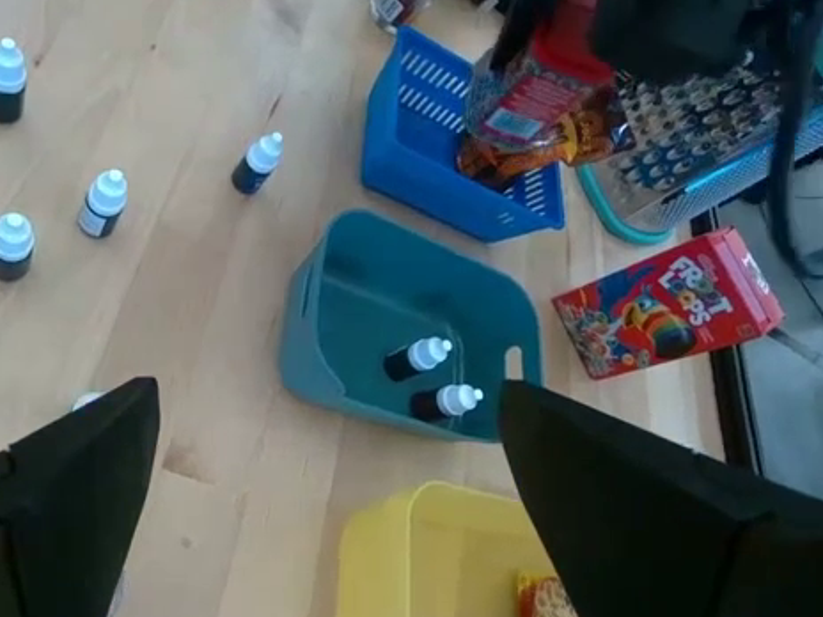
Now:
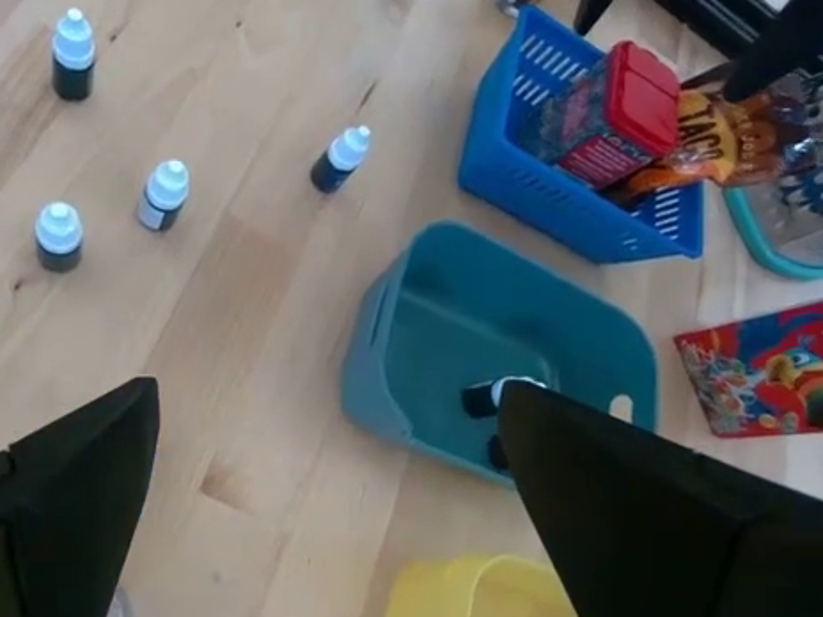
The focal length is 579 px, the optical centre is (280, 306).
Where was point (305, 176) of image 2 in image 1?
[228, 180]
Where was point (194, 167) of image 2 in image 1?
[129, 176]
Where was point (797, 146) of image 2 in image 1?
[620, 129]
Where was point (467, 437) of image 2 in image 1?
[392, 396]
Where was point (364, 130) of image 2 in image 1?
[277, 136]
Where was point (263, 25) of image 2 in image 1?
[175, 47]
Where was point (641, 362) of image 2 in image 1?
[526, 322]
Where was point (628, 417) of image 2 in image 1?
[521, 369]
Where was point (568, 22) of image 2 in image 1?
[438, 38]
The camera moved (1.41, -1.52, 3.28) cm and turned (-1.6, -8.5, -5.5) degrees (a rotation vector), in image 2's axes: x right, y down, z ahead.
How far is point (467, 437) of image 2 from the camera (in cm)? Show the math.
In image 1: (392, 396)
Lens distortion: small
Corrected for the turn = (392, 396) rotated by (1.6, 8.5, 5.5) degrees = (475, 398)
Shift in y = 398 − 437 = -39 px
Pixels from centre = 398 − 306 = 92 px
Depth = (focal length × move down − pixels from centre × move ahead) ÷ shift = (579 × (-1.52) − 92 × 3.28) ÷ (-39) = (-880.08 − 301.76) ÷ (-39) = -1181.84 ÷ (-39) = 30.3 cm
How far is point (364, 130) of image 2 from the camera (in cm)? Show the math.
In image 1: (277, 136)
Lens distortion: small
Corrected for the turn = (277, 136) rotated by (1.6, 8.5, 5.5) degrees = (381, 121)
Shift in x = 381 − 364 = 17 px
Pixels from centre = 381 − 280 = 101 px
Depth = (focal length × move right − pixels from centre × move ahead) ÷ shift = (579 × 1.41 − 101 × 3.28) ÷ 17 = (816.39 − 331.28) ÷ 17 = 485.11 ÷ 17 = 28.5 cm
